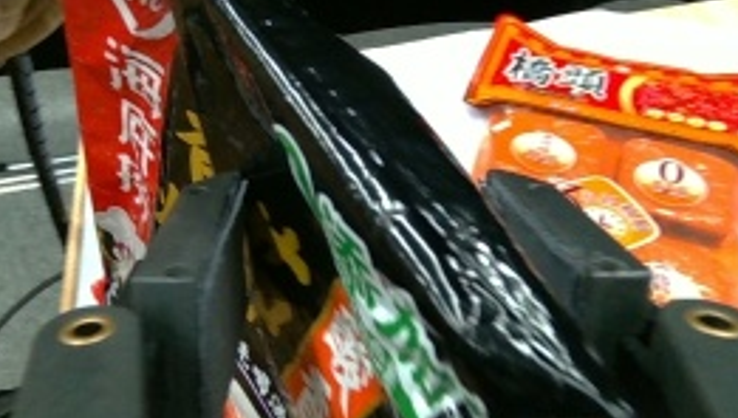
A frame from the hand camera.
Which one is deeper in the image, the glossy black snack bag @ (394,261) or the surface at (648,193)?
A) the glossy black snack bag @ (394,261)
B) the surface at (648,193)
B
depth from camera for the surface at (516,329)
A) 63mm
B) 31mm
A
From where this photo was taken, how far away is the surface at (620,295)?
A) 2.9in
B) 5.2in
A
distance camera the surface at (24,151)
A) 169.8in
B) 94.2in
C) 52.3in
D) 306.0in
C
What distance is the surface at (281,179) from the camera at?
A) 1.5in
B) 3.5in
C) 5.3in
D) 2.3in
B
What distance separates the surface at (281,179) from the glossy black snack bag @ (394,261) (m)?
0.023m
